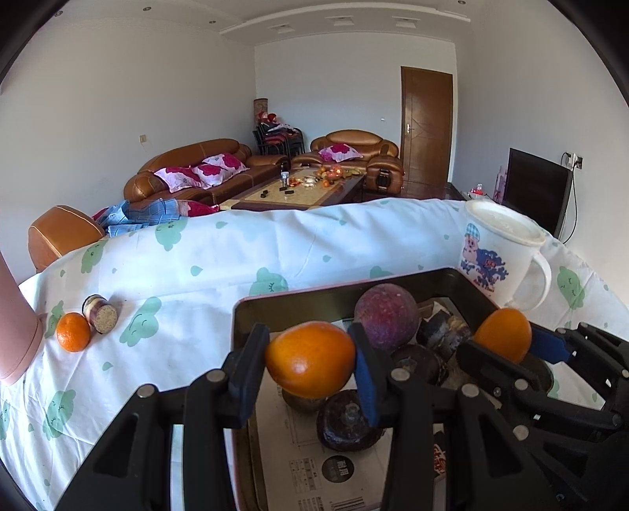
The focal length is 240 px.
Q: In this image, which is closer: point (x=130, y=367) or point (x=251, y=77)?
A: Point (x=130, y=367)
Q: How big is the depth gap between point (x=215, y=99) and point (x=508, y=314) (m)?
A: About 2.65 m
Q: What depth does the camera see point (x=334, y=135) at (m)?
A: About 3.34 m
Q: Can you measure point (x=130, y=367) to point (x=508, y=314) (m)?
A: About 0.29 m
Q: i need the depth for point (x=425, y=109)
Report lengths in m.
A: About 2.97 m
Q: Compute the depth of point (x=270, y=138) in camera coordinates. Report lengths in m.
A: About 3.45 m
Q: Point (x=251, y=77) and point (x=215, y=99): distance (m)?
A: About 1.16 m
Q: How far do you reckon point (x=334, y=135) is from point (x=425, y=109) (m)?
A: About 1.68 m
